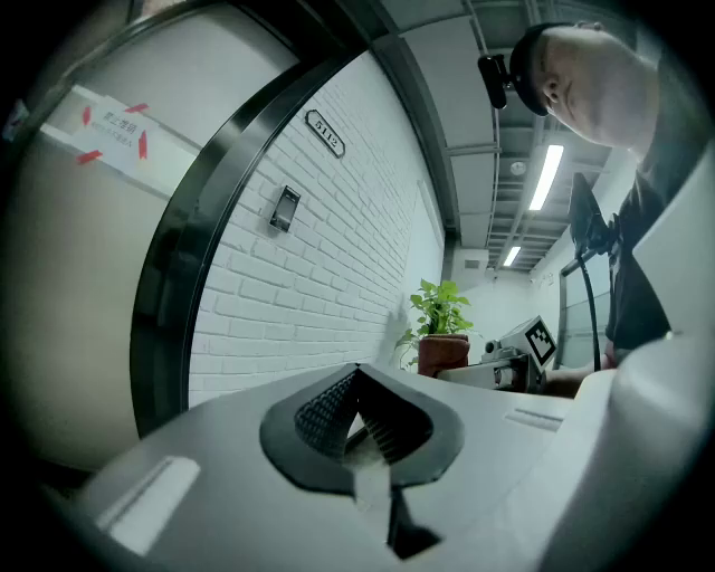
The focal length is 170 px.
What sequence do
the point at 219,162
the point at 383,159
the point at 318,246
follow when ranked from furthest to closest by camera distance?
the point at 383,159 > the point at 318,246 > the point at 219,162

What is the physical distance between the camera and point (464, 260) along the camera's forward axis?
397.7cm

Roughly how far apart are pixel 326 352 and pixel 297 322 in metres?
0.26

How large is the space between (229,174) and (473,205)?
126.49 inches

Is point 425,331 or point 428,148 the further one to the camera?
point 428,148

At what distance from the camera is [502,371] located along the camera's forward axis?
0.16m

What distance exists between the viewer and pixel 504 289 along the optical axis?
163.11 inches

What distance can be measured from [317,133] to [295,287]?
678 millimetres

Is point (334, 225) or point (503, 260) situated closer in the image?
point (334, 225)

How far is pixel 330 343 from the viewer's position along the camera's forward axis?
32.18 inches

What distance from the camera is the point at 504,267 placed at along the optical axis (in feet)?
14.12

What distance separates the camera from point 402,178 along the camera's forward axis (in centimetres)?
139.4

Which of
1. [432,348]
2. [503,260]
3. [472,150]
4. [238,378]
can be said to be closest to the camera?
[432,348]

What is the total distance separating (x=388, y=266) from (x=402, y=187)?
0.79 metres

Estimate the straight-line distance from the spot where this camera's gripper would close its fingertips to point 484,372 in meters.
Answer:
0.17

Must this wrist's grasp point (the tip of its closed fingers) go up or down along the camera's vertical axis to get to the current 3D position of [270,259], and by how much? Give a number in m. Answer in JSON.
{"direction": "up", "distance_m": 0.135}

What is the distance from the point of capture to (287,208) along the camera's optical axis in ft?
1.72

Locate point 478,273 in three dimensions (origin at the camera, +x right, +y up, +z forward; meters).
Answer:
(3.436, 0.308, 4.221)

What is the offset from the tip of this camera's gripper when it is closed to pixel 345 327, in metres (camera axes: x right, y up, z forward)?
(-0.077, -0.190, 0.803)

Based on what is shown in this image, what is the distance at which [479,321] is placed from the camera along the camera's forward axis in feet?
13.78

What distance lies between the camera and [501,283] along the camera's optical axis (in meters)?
4.23

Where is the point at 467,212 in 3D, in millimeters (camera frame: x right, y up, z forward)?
(1983, 1294, 2622)

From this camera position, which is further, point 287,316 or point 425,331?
point 425,331

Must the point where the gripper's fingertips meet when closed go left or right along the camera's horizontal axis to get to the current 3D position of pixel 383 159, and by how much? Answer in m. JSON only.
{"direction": "right", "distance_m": 0.181}

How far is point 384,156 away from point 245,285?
50.33 inches

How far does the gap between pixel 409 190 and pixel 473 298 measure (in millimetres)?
4268

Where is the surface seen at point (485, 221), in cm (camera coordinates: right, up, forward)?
(238.6, 117.0, 262.7)
